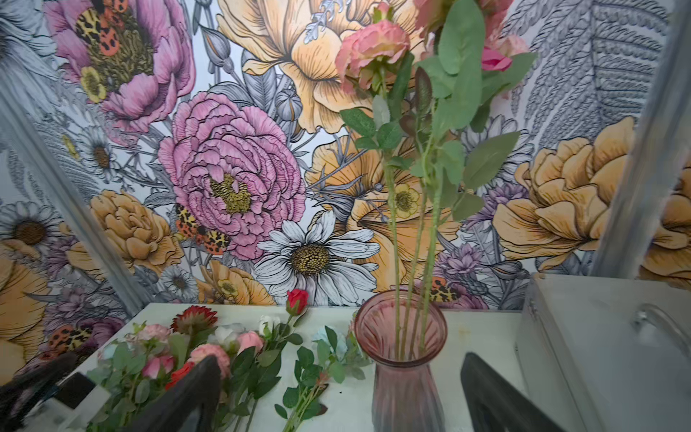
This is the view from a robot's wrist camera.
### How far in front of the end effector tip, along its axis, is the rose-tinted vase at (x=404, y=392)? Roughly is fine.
10 cm

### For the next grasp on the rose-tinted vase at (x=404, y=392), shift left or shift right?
right

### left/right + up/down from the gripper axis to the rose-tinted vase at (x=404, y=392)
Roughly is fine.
right by 7 cm; down by 19 cm

